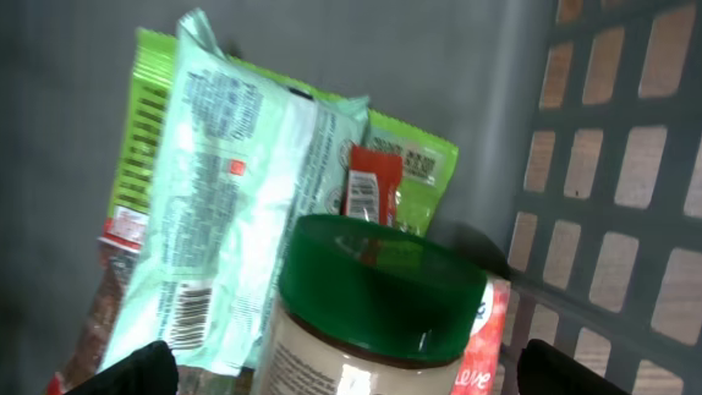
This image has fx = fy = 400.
A curtain is lowered over the photo from its top edge. Which of the green cap seen at column 377, row 286 or the barcode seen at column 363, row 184 gets covered first? Answer in JSON.
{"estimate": "the barcode"}
With view-space z negative in front of the camera, would the green cap seen at column 377, row 286 or the barcode have a z of smaller magnitude? Answer the barcode or the green cap seen at column 377, row 286. Answer in JSON.
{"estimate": "the green cap"}
